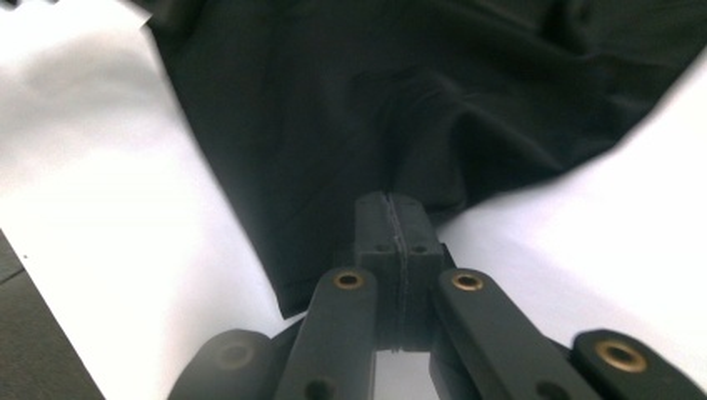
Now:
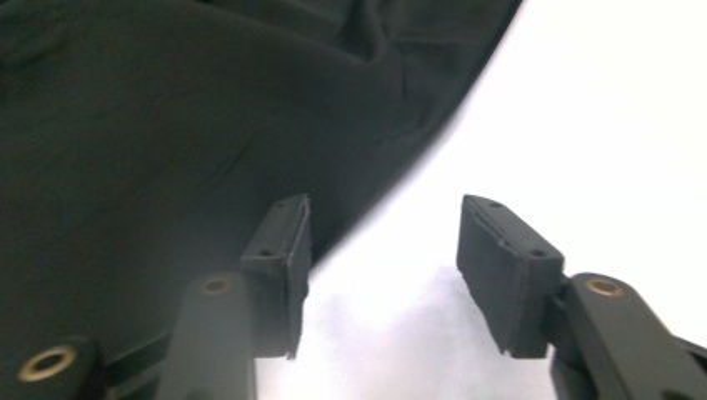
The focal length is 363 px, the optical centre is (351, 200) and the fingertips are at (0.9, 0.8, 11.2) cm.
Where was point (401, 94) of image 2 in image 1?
[599, 101]
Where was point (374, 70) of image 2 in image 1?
[581, 66]
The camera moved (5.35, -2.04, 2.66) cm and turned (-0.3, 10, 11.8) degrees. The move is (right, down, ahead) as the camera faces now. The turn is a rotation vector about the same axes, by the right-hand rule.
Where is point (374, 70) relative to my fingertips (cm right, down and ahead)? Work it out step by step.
Same point in image 1: (581, 66)
Lens distortion: small
Corrected for the turn = (581, 66) rotated by (0.3, -10, -11.8) degrees = (472, 40)
Disparity in x = 472 - 374 = 98 px
Pixels from centre = 472 - 351 = 121 px
Depth = (focal length · move right - pixels from centre · move ahead) / disparity = (363 · 5.35 - 121 · 2.66) / 98 = (1942.05 - 321.86) / 98 = 1620.19 / 98 = 16.5 cm
Right of the camera = (x - centre x) · depth / focal length = (374 - 351) · 16.5 / 363 = 1.0 cm
Down from the camera = (y - centre y) · depth / focal length = (70 - 200) · 16.5 / 363 = -5.9 cm
From the fingertips = (right, down, depth) - fingertips = (1.0, -5.9, 16.5) - (0.9, 0.8, 11.2) = (0.1, -6.7, 5.3) cm
If I closed now, would that point be between the fingertips? no
